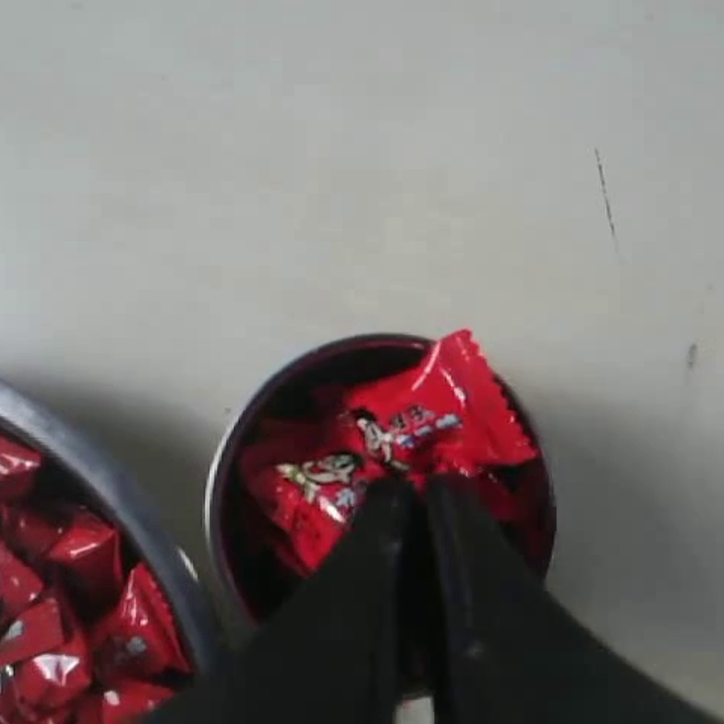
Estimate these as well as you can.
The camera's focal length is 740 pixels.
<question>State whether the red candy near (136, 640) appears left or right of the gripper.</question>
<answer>left</answer>
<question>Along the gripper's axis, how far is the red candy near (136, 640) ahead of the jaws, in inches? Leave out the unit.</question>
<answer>2</answer>
